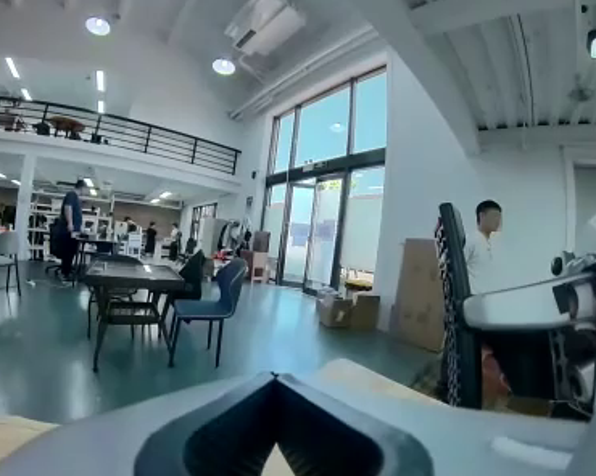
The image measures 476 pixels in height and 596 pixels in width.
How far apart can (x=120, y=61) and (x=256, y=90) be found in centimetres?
341.3

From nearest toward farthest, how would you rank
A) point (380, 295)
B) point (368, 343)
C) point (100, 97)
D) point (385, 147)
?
point (368, 343)
point (380, 295)
point (385, 147)
point (100, 97)

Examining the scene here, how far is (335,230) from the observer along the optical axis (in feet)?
14.121

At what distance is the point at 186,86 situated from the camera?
17.171ft

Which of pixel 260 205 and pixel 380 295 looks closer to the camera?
pixel 380 295

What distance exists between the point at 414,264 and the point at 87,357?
3266mm

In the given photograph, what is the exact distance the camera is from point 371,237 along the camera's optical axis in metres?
3.805

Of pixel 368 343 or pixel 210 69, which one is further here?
pixel 210 69

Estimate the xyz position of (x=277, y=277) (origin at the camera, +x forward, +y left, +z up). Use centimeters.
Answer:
(528.6, 43.7, -87.1)

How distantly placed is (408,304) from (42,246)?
6253 mm

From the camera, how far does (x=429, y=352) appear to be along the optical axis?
7.802 ft

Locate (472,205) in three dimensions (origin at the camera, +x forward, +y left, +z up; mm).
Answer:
(2508, -1991, 391)

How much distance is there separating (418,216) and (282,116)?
14.453ft

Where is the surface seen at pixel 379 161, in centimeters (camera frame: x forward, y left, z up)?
(371.1, -128.1, 120.0)

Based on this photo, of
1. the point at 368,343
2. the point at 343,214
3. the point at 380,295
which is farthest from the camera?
the point at 343,214

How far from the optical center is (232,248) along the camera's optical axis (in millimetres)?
5505

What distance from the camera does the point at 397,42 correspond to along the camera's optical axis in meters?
1.274

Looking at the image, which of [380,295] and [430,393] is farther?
[380,295]

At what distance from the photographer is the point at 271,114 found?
5.719m

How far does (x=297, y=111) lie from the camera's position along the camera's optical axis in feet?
17.606

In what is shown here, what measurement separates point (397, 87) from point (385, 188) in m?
1.604

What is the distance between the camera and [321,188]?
4704mm

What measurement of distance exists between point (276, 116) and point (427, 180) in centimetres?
432.3
